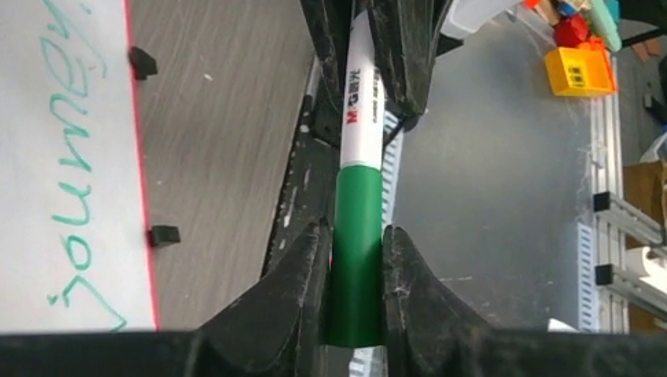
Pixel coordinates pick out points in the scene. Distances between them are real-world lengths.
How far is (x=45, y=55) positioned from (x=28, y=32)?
0.061 ft

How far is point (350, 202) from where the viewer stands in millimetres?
138

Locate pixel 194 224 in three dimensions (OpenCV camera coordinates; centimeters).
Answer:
(-11.4, 2.9, 49.5)

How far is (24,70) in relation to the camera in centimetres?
31.3

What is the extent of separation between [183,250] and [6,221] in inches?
8.29

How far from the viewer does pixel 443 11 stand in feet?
0.547

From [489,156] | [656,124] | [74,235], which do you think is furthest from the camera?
[656,124]

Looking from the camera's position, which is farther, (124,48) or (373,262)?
(124,48)

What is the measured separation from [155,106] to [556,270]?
0.553 metres

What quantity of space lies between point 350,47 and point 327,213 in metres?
0.429

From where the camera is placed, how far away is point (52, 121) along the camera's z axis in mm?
334

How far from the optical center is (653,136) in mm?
2911

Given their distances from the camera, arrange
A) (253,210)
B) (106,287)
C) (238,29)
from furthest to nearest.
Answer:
(238,29) > (253,210) > (106,287)

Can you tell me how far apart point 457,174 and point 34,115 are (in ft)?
1.627

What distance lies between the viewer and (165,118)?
0.503 m

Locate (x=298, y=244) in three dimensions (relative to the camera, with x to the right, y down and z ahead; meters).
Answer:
(-0.007, 0.011, 0.123)

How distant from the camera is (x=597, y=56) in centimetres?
92.9

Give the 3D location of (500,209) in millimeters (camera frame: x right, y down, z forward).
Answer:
(210, 26, 738)

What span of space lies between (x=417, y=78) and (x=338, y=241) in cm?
5.0

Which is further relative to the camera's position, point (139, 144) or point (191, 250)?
point (191, 250)

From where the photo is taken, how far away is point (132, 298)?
40.2 centimetres

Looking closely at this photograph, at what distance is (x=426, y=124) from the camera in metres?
0.695

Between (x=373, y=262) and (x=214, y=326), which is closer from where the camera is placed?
(x=214, y=326)
